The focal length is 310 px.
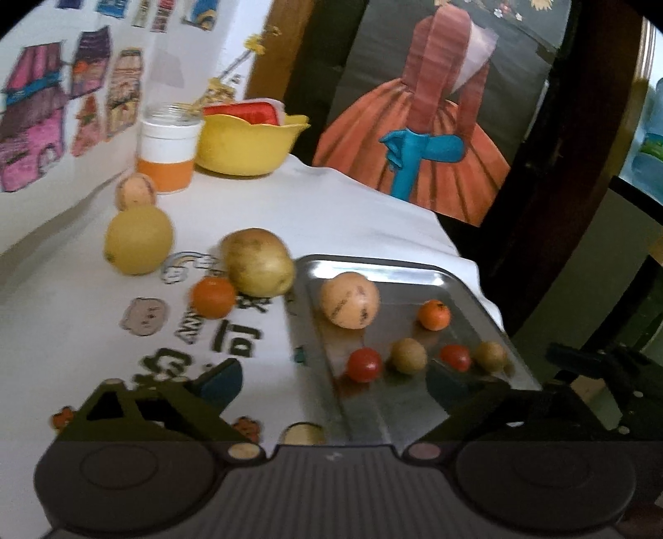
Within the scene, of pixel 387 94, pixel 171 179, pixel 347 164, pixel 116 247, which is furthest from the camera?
pixel 347 164

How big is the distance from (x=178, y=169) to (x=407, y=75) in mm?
653

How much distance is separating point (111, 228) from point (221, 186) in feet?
0.76

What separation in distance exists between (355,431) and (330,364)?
5.2 centimetres

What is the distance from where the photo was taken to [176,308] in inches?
8.10

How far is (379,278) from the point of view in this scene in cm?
31.2

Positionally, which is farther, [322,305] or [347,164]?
[347,164]

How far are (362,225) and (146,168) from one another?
300mm

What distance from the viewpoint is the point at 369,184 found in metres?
0.85

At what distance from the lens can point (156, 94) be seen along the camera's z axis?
291mm

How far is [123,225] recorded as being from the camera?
0.19m

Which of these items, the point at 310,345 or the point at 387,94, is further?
the point at 387,94

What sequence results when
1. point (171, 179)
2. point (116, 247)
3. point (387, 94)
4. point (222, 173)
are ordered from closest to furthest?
point (116, 247) → point (171, 179) → point (222, 173) → point (387, 94)

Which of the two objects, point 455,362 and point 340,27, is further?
point 340,27

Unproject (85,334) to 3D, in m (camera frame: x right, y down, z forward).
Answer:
(-0.167, 0.031, 0.155)

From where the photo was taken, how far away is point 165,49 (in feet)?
0.84

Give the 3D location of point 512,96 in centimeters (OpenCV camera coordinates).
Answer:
(53.2, -57.1, 67.0)

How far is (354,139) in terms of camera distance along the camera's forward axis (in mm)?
763

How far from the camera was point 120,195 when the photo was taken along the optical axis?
0.845 ft

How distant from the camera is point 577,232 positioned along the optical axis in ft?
2.14

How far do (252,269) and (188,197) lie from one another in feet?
0.69

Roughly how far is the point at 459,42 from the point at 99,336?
95.3cm

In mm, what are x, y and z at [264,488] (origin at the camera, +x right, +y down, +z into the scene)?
(-13, 37, 47)
